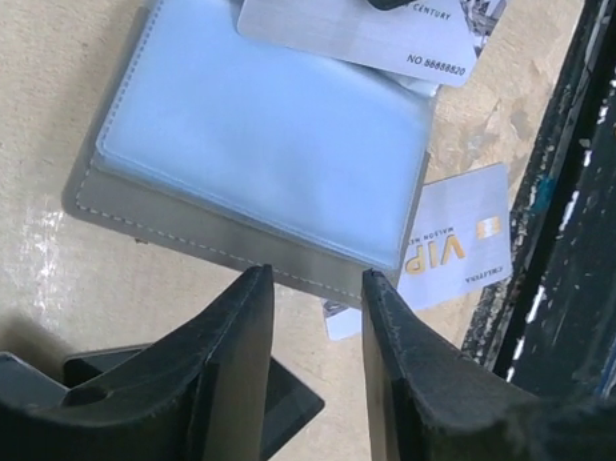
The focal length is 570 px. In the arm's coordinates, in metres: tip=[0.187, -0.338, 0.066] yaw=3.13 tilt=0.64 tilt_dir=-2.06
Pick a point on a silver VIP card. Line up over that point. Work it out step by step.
Silver VIP card: at (307, 13)
Going straight down, the gripper lands at: (284, 234)
Gap right in the image ≈ 0.009 m
Gap up in the image ≈ 0.066 m
Image right, in the arm's axes = (cos(yaw), sin(yaw)) = (cos(3.13), sin(3.13)) = (-1.000, 0.012)
Image up, in the arm's axes = (-sin(yaw), cos(yaw)) = (-0.012, -1.000)
Move = gap right · image right + gap up · image up = 0.009 · (-1.000, 0.012) + 0.066 · (-0.012, -1.000) = (-0.010, -0.066) m
Target = tip + move = (0.187, -0.338) + (-0.010, -0.066) = (0.177, -0.404) m
Length of the move = √((-0.010)² + (-0.066)²) = 0.067 m
Lined up already (within 0.02 m)? 0.067 ≥ 0.02, so no
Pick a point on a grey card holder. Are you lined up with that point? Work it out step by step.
Grey card holder: at (252, 157)
Going straight down, the gripper lands at: (284, 234)
Gap right in the image ≈ -0.008 m
Gap up in the image ≈ 0.025 m
Image right, in the arm's axes = (cos(yaw), sin(yaw)) = (cos(3.13), sin(3.13)) = (-1.000, 0.012)
Image up, in the arm's axes = (-sin(yaw), cos(yaw)) = (-0.012, -1.000)
Move = gap right · image right + gap up · image up = -0.008 · (-1.000, 0.012) + 0.025 · (-0.012, -1.000) = (0.008, -0.025) m
Target = tip + move = (0.187, -0.338) + (0.008, -0.025) = (0.195, -0.363) m
Length of the move = √(0.008² + (-0.025)²) = 0.026 m
Lined up (within 0.02 m)? 0.026 ≥ 0.02, so no
